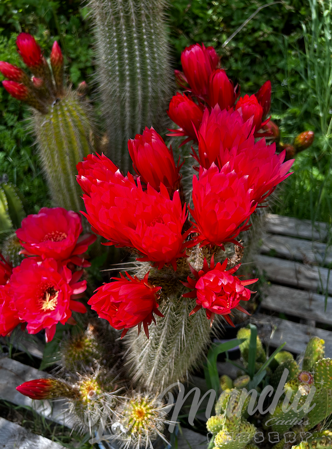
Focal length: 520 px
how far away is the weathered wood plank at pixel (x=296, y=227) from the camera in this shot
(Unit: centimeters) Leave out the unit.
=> 110.7
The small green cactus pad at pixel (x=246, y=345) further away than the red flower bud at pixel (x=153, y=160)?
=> Yes.
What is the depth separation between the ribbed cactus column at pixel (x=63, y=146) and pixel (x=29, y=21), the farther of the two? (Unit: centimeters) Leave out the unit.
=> 45.0
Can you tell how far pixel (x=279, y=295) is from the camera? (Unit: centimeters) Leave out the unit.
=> 97.4
